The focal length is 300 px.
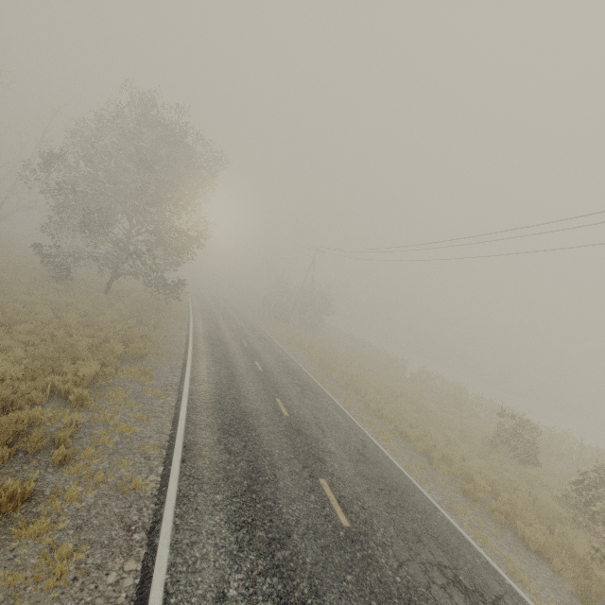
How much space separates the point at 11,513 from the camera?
4.73m

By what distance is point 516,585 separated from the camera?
258 inches

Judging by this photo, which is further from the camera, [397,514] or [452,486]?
[452,486]

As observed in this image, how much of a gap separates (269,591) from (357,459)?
5.54 m

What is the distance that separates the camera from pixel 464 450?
14.0 metres

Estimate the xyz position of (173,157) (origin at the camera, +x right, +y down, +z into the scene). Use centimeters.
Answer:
(-842, -947, 1973)

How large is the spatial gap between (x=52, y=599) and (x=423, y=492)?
28.9ft

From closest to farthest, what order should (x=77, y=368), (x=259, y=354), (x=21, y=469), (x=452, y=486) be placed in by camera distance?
(x=21, y=469) → (x=77, y=368) → (x=452, y=486) → (x=259, y=354)

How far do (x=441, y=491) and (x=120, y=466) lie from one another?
9534 millimetres

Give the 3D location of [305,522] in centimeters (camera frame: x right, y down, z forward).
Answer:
(7, 451, 621)

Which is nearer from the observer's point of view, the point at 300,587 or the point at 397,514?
the point at 300,587

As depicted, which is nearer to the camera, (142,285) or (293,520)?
(293,520)

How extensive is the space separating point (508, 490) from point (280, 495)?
972cm

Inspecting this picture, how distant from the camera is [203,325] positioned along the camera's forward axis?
23.0 m

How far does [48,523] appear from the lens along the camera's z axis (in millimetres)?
4695

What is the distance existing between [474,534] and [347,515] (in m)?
4.00

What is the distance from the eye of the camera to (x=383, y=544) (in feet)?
20.7

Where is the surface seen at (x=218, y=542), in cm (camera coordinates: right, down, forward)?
(-144, 411, 519)

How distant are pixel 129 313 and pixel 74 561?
17.2m

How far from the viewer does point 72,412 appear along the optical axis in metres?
7.65

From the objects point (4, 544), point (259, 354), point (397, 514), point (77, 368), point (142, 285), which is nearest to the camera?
point (4, 544)

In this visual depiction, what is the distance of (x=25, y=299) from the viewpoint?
14914mm
